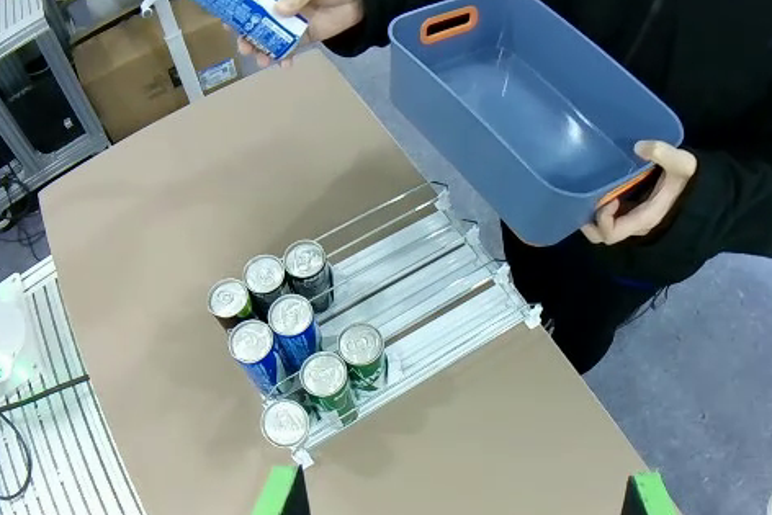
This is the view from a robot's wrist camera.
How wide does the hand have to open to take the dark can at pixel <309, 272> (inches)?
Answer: Around 2.1 in, I'd say.
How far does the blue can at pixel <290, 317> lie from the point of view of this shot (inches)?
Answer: The camera is 25.3 in from the blue can at pixel <290, 317>.
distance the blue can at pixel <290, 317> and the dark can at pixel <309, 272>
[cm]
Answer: Close to 7.2 cm.
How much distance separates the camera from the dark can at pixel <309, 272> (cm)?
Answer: I'd say 68.9 cm.
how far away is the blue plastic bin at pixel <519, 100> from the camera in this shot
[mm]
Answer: That's 650 mm.
